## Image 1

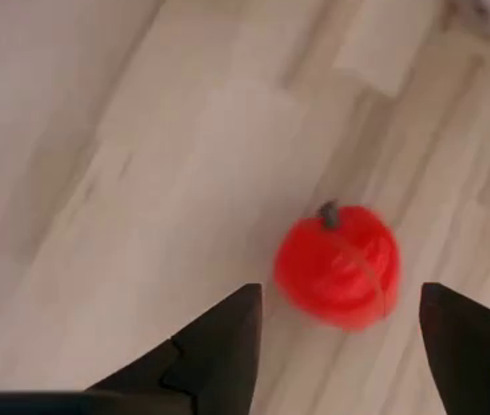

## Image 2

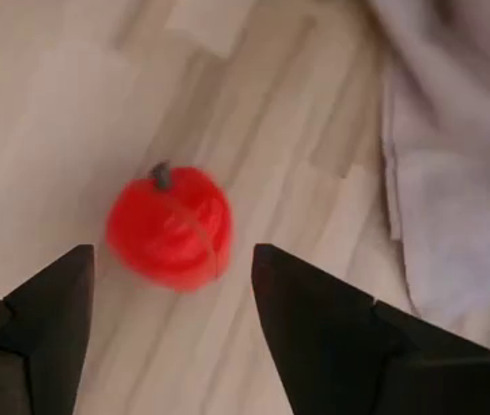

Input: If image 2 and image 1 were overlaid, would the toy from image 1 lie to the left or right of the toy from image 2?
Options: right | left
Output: right
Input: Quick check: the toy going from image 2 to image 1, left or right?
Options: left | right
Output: right
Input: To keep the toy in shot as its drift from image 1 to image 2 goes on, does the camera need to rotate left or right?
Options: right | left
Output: left
